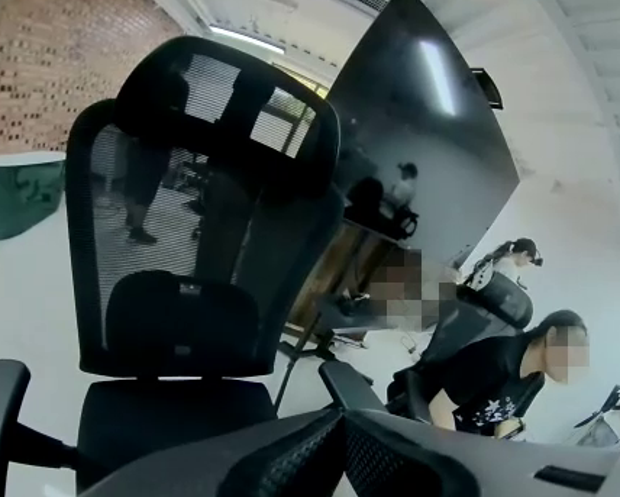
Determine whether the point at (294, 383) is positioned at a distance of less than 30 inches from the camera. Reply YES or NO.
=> NO
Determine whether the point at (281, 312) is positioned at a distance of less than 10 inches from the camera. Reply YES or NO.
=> NO
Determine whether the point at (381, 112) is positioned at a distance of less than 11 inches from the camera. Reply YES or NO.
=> NO
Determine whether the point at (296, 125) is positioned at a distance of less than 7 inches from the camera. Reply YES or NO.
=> NO
